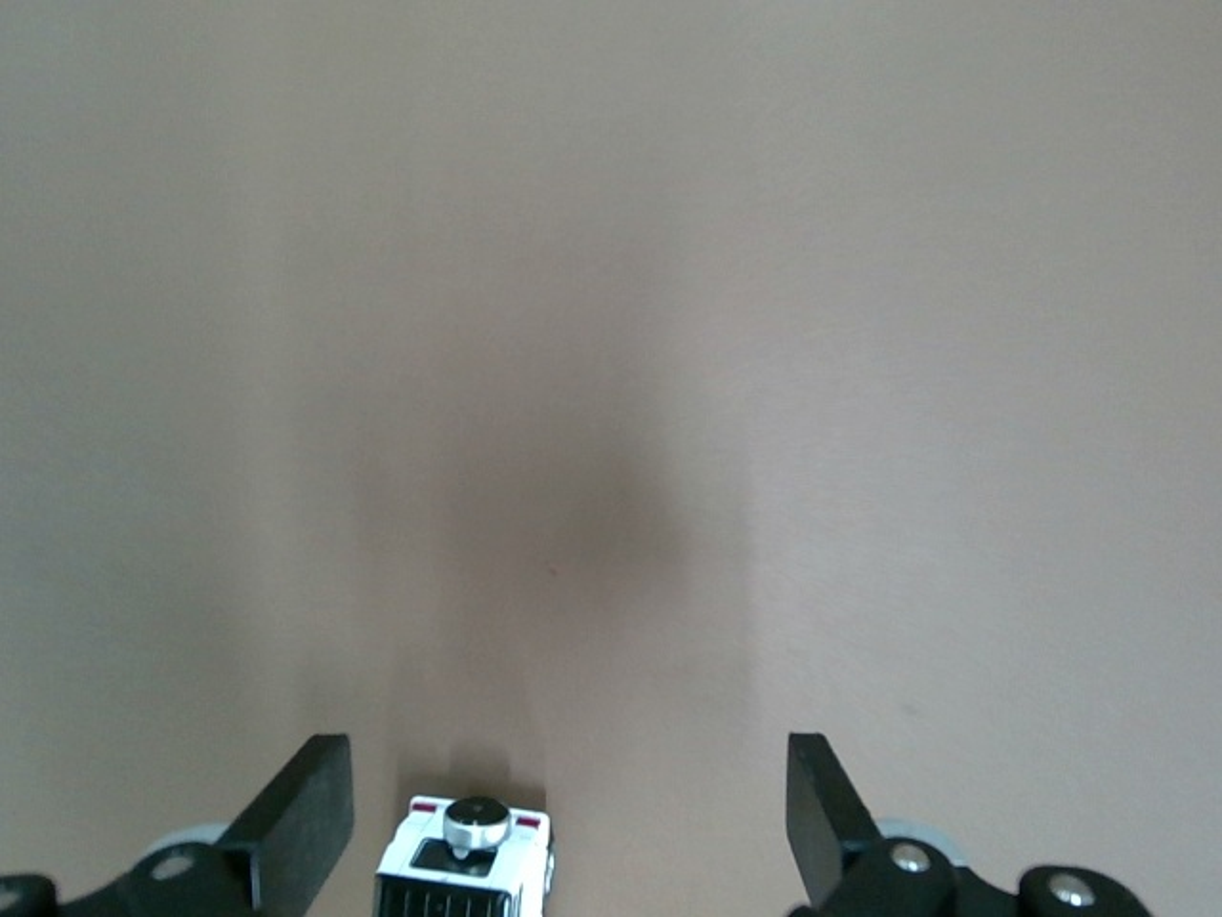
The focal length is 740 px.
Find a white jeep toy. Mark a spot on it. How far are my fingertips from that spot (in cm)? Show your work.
Where the fingertips would meet: pixel (570, 746), depth ≈ 16.4 cm
White jeep toy: pixel (464, 858), depth ≈ 22.6 cm
Ahead = object depth - fingertip depth = 22.6 - 16.4 = 6.2 cm
Right of the fingertips ≈ -3.6 cm
Down from the fingertips ≈ 5.8 cm
Distance = sqrt(ahead^2 + right^2 + down^2) = sqrt(6.2^2 + (-3.6)^2 + 5.8^2) = 9.2 cm
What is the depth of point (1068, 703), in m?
0.245
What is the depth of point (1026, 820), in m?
0.246
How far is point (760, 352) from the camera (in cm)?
25.2
